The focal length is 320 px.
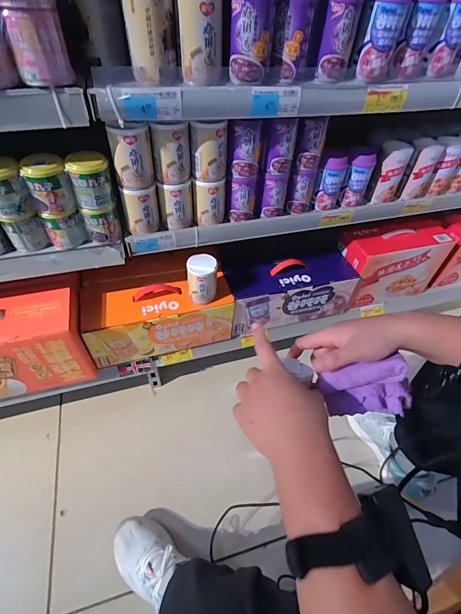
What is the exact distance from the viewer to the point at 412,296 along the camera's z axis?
0.954 metres

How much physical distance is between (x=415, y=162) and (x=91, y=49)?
64.6 cm

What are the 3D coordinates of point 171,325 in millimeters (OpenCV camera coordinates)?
(-134, 42, 714)

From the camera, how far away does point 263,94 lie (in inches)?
18.25

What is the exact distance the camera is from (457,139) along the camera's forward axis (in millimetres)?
678

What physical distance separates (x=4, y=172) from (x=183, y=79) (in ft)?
0.976

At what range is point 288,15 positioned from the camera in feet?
1.394

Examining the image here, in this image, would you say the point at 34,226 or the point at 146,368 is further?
the point at 146,368

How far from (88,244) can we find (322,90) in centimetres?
47.5

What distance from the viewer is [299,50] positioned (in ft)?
1.473

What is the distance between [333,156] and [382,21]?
0.214m

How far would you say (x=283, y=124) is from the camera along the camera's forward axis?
1.722ft

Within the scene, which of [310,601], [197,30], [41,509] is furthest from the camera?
[41,509]

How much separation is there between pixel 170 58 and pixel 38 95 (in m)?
0.181

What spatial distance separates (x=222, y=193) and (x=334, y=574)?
552 mm

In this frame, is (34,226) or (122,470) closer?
(34,226)

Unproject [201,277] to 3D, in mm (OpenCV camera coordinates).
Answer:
(-60, -60, 651)

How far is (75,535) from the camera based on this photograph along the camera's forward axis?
0.676 metres

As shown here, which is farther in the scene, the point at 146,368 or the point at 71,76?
the point at 146,368

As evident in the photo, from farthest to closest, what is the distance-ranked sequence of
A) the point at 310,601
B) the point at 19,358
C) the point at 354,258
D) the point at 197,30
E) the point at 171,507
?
the point at 354,258
the point at 171,507
the point at 19,358
the point at 197,30
the point at 310,601

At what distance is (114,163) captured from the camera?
0.512m

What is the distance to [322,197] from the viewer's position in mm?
668

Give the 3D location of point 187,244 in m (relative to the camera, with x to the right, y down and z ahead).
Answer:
(-0.086, -0.127, 0.641)
